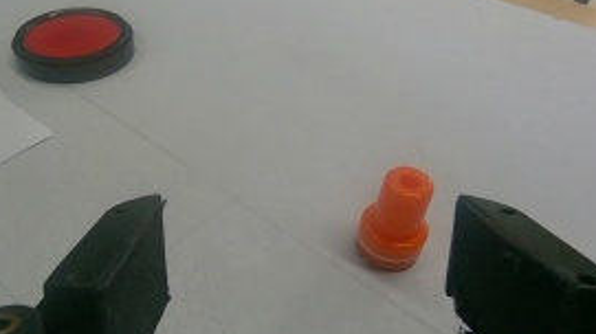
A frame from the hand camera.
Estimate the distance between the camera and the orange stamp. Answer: 0.173m
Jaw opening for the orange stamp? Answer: 0.024m
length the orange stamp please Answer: 0.040m
